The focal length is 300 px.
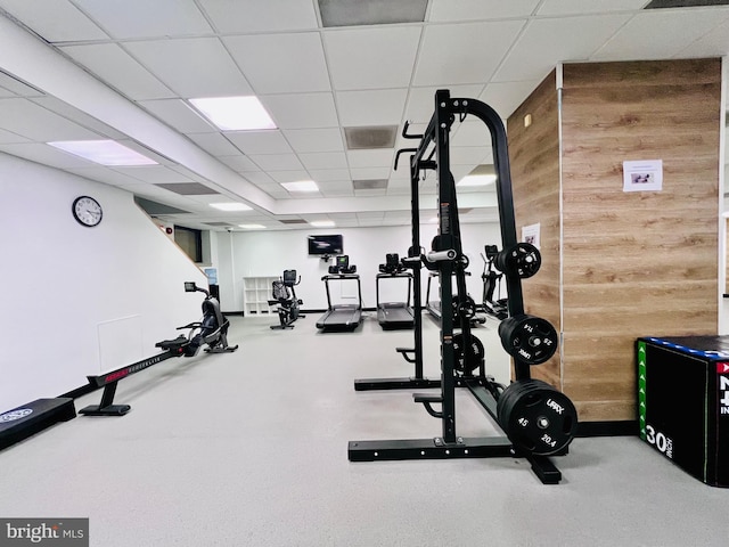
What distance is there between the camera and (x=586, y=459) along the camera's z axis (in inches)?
85.4

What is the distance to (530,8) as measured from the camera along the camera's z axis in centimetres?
180

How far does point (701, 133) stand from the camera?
232 cm

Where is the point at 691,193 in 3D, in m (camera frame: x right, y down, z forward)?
(2.56, -0.63, 2.33)

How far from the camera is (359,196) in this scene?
6625mm

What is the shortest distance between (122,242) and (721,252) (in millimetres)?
6850

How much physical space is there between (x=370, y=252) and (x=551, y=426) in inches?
320

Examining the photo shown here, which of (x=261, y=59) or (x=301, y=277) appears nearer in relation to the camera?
(x=261, y=59)

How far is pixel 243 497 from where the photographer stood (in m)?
1.90

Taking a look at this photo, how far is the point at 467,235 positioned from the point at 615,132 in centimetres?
731

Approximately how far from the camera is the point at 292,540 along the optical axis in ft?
5.22

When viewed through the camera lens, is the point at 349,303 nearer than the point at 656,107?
No

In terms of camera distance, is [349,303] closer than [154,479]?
No

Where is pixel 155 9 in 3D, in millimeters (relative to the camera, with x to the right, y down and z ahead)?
(-1216, -1534, 1730)

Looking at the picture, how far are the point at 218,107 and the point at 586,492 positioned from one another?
13.6 ft

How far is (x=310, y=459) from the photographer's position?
2.27 meters

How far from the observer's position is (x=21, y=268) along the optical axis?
3227mm

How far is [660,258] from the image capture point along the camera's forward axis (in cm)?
236

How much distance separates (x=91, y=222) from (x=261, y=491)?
425 centimetres

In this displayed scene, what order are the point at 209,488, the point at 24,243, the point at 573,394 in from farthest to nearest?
the point at 24,243, the point at 573,394, the point at 209,488

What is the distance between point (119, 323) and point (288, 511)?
4.16m

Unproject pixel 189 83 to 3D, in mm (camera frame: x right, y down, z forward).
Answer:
(-1425, -1545, 2424)

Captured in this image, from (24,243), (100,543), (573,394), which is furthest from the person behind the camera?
(24,243)
